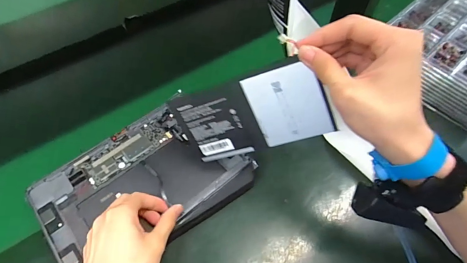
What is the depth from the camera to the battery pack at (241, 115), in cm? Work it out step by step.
Edge pixels: (186, 135), (323, 87)
True size across the line of sight ≈ 16.0 cm
Apparent size = √((323 - 186)² + (135 - 87)²) = 145 px
Focal length ≈ 290 px
Depth = focal length · true size / apparent size = 290 · 16.0 / 145 = 32.0 cm
